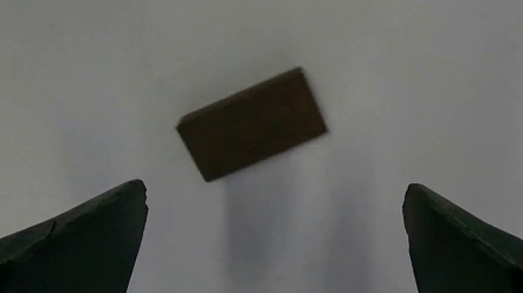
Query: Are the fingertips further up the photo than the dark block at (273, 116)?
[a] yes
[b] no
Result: b
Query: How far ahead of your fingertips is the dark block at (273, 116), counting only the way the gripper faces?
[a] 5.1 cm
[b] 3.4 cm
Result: a
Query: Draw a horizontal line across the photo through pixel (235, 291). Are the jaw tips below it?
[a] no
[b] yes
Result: a
